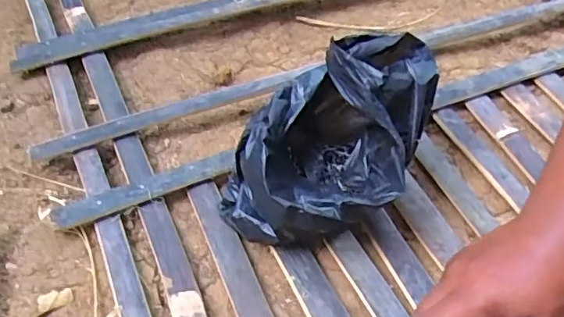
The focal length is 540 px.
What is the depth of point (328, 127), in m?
0.429
